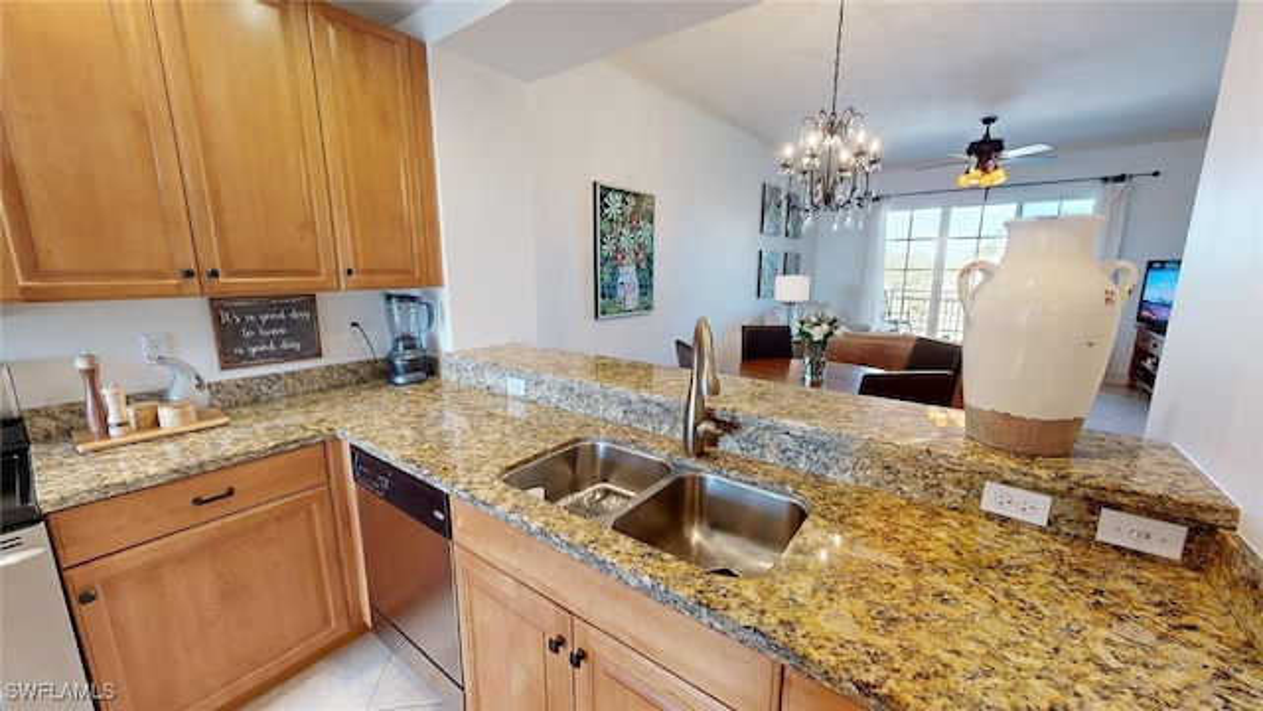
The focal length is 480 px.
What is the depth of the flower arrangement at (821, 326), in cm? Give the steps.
Opposite edges: (795, 329), (842, 329)
Physical span ≈ 27.1 cm
Apparent span = 842 − 795 = 47 px
Depth = focal length × physical span ÷ apparent span = 480 × 27.1 ÷ 47 = 276.8 cm
